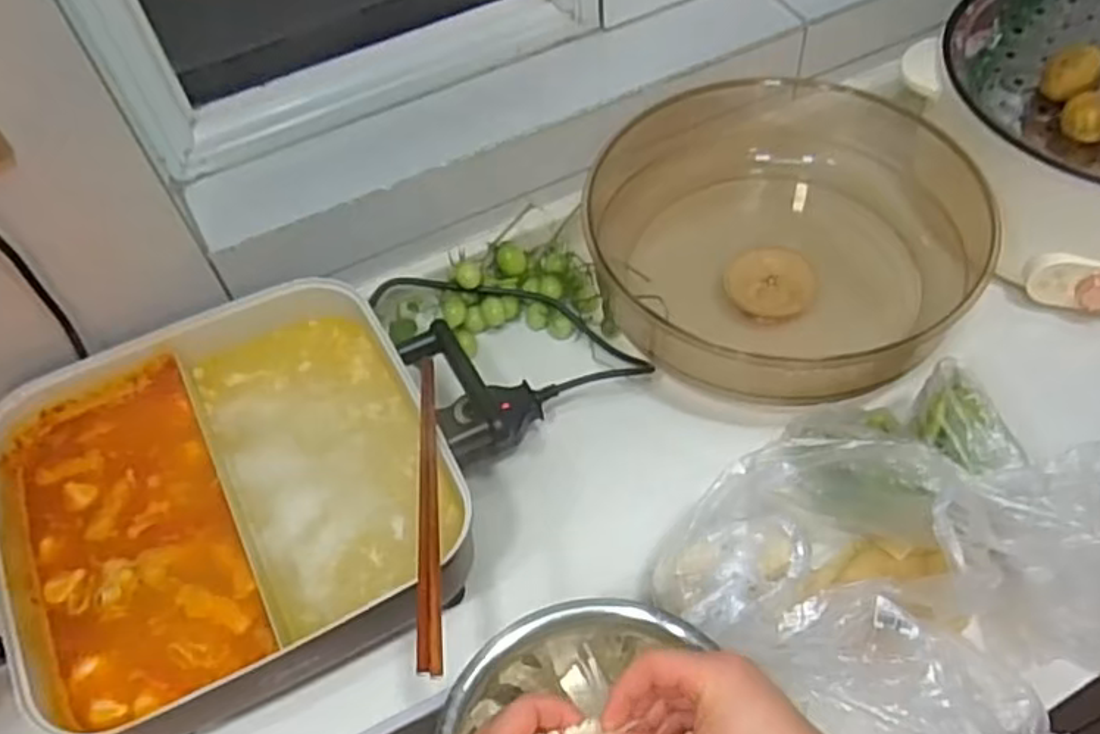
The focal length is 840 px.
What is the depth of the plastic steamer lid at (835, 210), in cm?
80.2
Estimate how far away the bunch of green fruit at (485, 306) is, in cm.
79.5
